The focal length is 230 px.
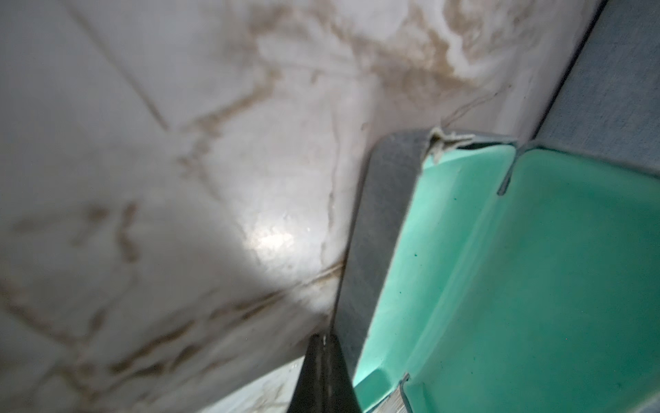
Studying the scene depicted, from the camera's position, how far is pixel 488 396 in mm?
125

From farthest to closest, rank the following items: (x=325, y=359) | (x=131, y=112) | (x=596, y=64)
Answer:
1. (x=596, y=64)
2. (x=325, y=359)
3. (x=131, y=112)

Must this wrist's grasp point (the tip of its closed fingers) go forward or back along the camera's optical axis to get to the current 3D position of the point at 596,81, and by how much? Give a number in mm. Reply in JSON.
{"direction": "forward", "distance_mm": 29}

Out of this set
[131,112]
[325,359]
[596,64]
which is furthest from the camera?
[596,64]

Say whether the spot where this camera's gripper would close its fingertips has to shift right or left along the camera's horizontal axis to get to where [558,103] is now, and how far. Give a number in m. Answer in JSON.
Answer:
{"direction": "right", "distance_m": 0.136}

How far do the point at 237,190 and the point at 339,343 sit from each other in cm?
7.0

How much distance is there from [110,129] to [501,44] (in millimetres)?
108

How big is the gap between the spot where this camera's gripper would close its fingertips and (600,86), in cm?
18.7

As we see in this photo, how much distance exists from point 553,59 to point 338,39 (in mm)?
131

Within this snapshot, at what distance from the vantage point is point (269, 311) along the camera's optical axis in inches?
2.58

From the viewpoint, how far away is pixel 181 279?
4.6 cm

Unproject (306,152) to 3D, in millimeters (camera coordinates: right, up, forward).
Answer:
(-4, 13, 51)

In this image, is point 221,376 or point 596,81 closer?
point 221,376

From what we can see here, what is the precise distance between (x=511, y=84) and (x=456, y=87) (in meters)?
0.04

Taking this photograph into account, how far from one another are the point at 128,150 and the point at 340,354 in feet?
0.26

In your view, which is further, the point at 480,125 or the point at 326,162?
the point at 480,125

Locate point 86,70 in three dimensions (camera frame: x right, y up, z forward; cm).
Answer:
(-2.9, 1.6, 2.8)

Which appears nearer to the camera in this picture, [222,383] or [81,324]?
[81,324]

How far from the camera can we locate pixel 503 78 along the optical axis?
88 mm

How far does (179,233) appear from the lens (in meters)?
0.04

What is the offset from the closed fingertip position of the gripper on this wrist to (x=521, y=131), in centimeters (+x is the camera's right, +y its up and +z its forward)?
(10.9, 9.3, 3.3)

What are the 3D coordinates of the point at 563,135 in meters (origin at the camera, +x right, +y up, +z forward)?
(0.139, 0.043, 0.135)

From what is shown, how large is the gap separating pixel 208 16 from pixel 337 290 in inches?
2.96

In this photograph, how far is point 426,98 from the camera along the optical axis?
2.60 inches

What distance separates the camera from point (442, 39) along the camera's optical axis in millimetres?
60

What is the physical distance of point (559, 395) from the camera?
0.328 ft

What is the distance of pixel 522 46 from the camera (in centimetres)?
8.6
